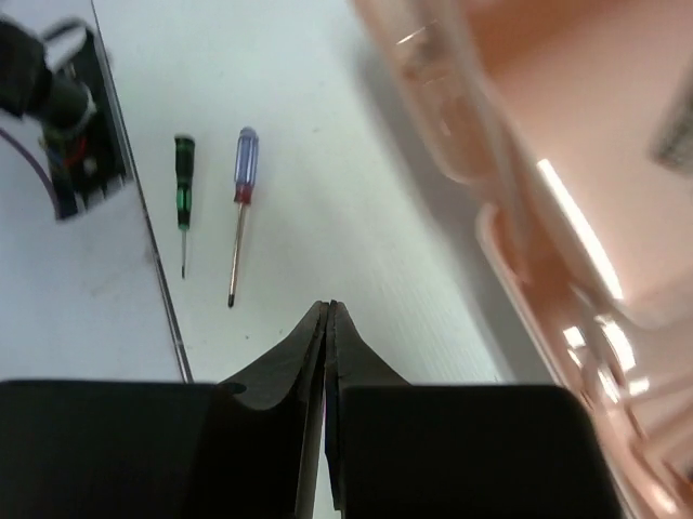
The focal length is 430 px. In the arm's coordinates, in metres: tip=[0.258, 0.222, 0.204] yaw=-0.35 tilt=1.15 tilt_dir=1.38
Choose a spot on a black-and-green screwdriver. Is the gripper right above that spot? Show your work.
Black-and-green screwdriver: at (184, 141)
Spot straight below the gripper: (421, 342)
Offset right in the picture ≈ -0.233 m
Offset up in the picture ≈ 0.208 m
Picture right, in the arm's axes = (cos(yaw), sin(yaw)) = (cos(-0.35), sin(-0.35)) = (0.939, -0.343)
Picture up, in the arm's axes = (-sin(yaw), cos(yaw)) = (0.343, 0.939)
Move = offset right × picture right + offset up × picture up = -0.233 × (0.939, -0.343) + 0.208 × (0.343, 0.939) = (-0.147, 0.275) m
Goal = tip + move = (0.258, 0.222) + (-0.147, 0.275) = (0.111, 0.497) m
Distance to move = √((-0.147)² + 0.275²) = 0.312 m
Lined up (within 0.02 m)? 0.312 ≥ 0.02, so no
